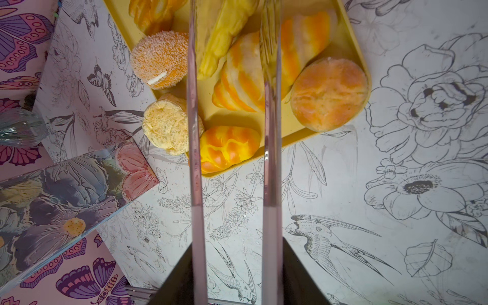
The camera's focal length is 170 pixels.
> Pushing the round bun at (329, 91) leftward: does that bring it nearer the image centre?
yes
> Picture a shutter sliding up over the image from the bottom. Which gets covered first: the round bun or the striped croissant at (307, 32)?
the round bun
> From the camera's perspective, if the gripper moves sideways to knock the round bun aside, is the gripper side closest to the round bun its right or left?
right
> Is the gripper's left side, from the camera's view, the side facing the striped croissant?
no
